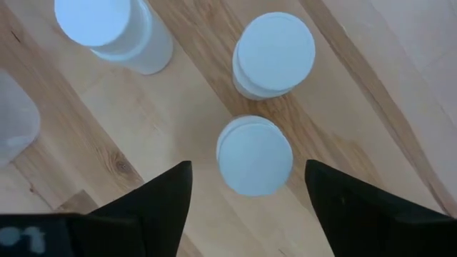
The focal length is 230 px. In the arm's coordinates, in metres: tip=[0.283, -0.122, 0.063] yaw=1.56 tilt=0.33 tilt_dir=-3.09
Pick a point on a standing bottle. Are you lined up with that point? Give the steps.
Standing bottle: at (254, 157)
Where the gripper would land: (251, 170)
Gap right in the picture ≈ 0.002 m
Gap up in the picture ≈ 0.007 m
Picture right, in the arm's axes = (cos(yaw), sin(yaw)) = (cos(1.56), sin(1.56)) = (0.011, 1.000)
Picture up, in the arm's axes = (-sin(yaw), cos(yaw)) = (-1.000, 0.011)
Move = gap right × picture right + gap up × picture up = 0.002 × (0.011, 1.000) + 0.007 × (-1.000, 0.011) = (-0.007, 0.002) m
Target = tip + move = (0.283, -0.122) + (-0.007, 0.002) = (0.276, -0.120) m
Distance to move = √((-0.007)² + 0.002²) = 0.007 m
Lined up (within 0.02 m)? 0.007 < 0.02, so yes
